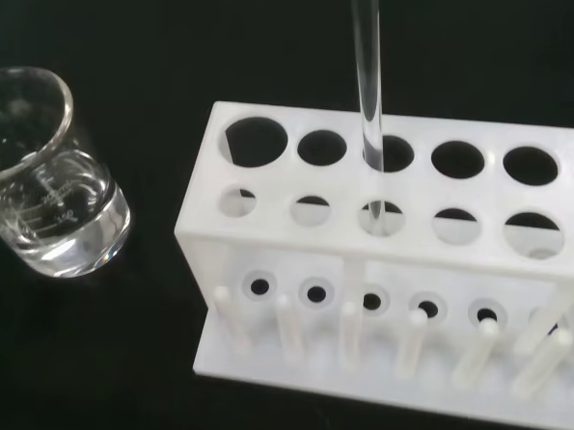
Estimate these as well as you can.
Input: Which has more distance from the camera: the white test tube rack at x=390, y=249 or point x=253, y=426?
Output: Point x=253, y=426.
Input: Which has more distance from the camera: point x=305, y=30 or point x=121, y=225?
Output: Point x=305, y=30.
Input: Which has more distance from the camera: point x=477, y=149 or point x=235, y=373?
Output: Point x=235, y=373.
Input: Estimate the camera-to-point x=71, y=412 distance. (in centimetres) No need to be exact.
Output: Roughly 29 centimetres.
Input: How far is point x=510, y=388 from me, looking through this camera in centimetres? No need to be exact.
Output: Roughly 27 centimetres.
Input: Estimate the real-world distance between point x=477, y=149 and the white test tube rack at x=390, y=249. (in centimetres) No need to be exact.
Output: Roughly 6 centimetres.
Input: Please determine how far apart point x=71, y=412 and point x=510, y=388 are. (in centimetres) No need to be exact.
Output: Roughly 21 centimetres.
